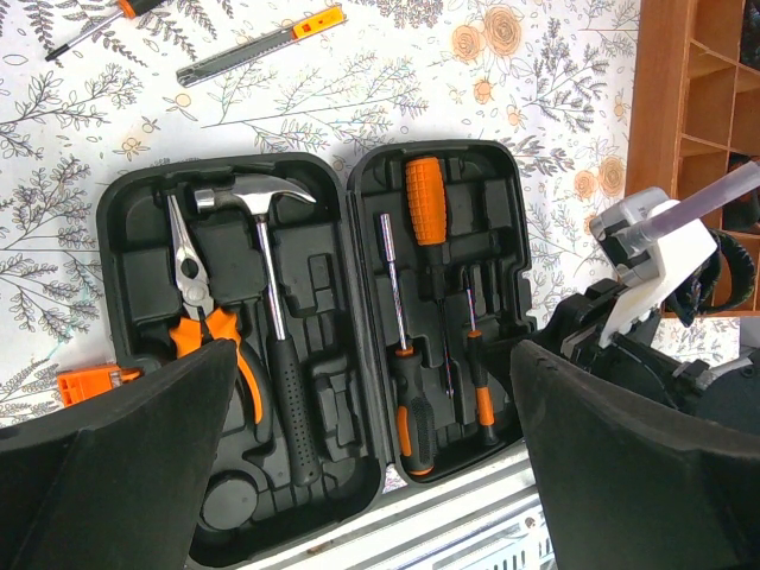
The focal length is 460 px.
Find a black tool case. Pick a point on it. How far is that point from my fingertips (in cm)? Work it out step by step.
Where the fingertips would meet: at (371, 349), depth ≈ 14.9 cm
Black tool case: at (330, 267), depth ≈ 31.0 cm
Forward = object depth - fingertip depth = 31.0 - 14.9 = 16.1 cm
Right of the fingertips ≈ -3.1 cm
Down from the fingertips ≈ -3.5 cm
Distance = √(forward² + right² + down²) = √(16.1² + (-3.1)² + (-3.5)²) = 16.8 cm
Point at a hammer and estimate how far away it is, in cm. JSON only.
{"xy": [252, 192], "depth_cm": 28.2}
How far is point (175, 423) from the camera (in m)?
0.105
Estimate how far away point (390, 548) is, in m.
0.381
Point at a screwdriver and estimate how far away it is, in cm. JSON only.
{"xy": [416, 426], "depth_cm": 34.0}
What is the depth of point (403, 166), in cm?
34.0
